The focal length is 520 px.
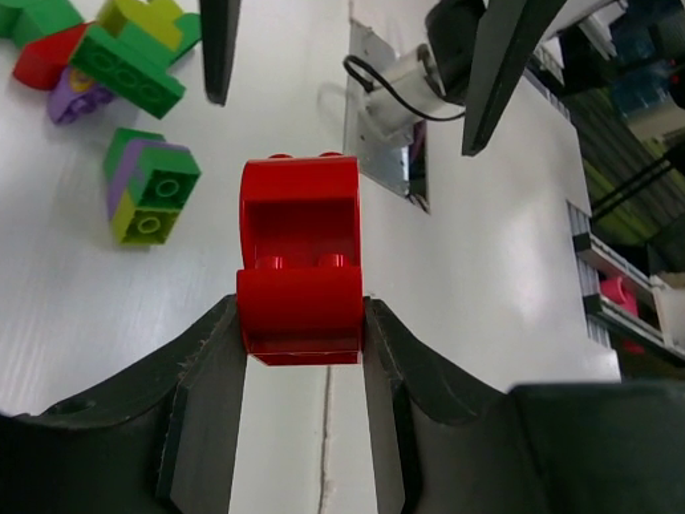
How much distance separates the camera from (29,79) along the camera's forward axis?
0.308 meters

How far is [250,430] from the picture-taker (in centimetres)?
35.5

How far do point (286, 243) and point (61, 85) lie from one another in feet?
0.796

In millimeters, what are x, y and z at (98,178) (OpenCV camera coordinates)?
(-158, -51, 330)

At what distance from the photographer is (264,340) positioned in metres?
0.136

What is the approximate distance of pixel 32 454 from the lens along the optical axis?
45mm

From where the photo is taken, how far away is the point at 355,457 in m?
0.409

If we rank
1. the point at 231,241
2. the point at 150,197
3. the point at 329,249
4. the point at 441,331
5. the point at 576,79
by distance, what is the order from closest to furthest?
the point at 329,249 < the point at 150,197 < the point at 231,241 < the point at 441,331 < the point at 576,79

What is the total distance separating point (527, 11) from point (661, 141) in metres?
5.485

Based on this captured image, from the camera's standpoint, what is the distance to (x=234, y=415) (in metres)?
0.123

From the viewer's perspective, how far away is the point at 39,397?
273mm

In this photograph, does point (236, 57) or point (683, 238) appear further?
point (683, 238)

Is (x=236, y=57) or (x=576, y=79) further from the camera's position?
(x=576, y=79)

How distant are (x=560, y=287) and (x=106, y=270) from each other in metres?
0.654

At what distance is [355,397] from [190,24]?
31.7 centimetres

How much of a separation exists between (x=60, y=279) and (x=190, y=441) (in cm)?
25.4

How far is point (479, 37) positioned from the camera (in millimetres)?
183

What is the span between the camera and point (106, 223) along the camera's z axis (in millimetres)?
325

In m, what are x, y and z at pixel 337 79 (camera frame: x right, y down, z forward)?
(-0.005, -0.187, 0.544)

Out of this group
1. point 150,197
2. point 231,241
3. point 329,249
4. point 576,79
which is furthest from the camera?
point 576,79

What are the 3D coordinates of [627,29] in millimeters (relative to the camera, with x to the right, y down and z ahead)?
(1186, -945, 2160)

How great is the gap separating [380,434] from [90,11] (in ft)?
1.248
